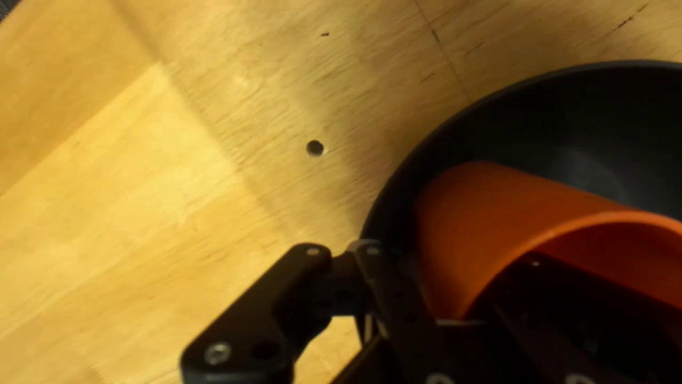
Where in the image can you see the cup? <479, 218>
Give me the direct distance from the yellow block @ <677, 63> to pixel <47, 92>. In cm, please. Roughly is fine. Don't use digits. Not in frame
Find the bowl and give the pixel. <575, 112>
Does pixel <225, 92> or pixel <267, 293> sit farther from the camera? Pixel <225, 92>
